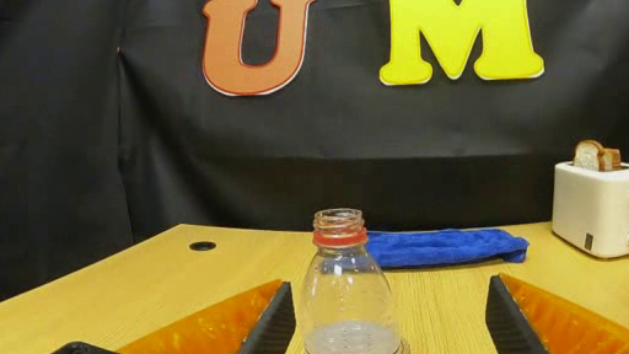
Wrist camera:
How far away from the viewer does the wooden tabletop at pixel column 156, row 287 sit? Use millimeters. 533 millimeters
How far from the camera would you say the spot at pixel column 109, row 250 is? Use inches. 35 inches
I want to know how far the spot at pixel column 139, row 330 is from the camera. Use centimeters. 41 centimeters
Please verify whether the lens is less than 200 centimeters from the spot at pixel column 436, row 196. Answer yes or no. yes
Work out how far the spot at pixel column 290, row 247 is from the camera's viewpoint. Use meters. 0.71 meters
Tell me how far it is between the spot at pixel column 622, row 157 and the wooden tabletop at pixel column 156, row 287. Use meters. 0.89 meters
